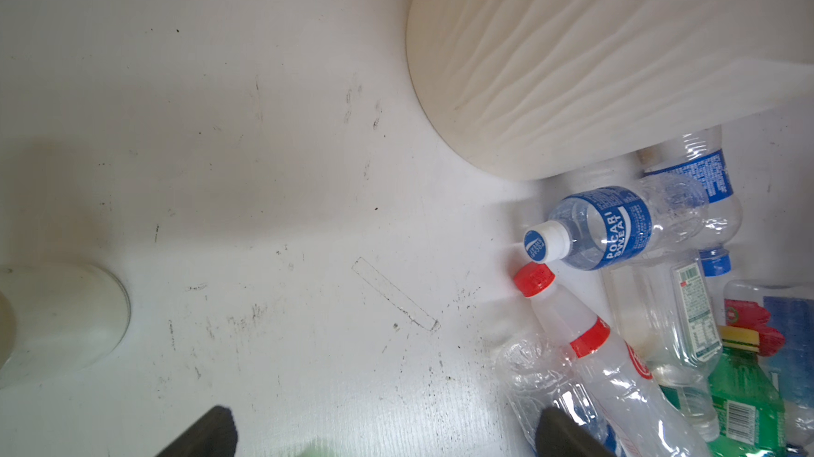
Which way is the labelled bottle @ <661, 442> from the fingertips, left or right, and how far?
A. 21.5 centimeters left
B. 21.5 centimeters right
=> B. 21.5 centimeters right
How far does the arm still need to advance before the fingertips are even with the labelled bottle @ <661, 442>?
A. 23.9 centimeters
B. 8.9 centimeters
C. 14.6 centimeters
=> B. 8.9 centimeters
